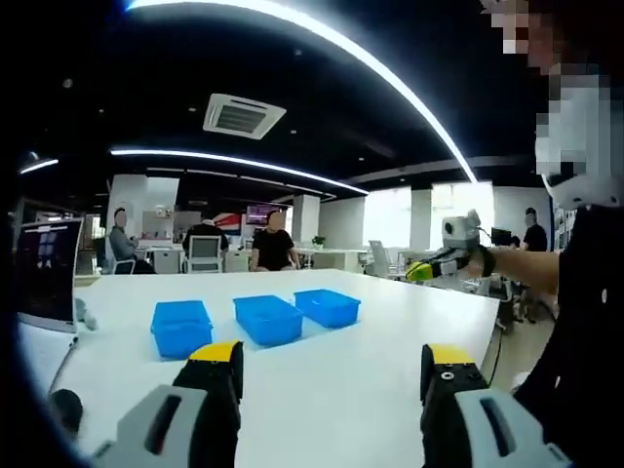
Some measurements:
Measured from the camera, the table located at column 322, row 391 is twenty-four centimetres away.
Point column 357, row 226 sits five hundred eighteen centimetres from the camera.
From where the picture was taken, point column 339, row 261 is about four hundred fifty-five centimetres away.
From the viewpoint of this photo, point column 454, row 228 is thirty-four centimetres away.
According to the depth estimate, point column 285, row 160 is three hundred seventy-four centimetres from the camera.
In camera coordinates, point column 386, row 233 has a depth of five hundred four centimetres.
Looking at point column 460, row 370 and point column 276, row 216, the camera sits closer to point column 460, row 370.
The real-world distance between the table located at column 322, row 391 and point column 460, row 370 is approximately twenty-three centimetres.
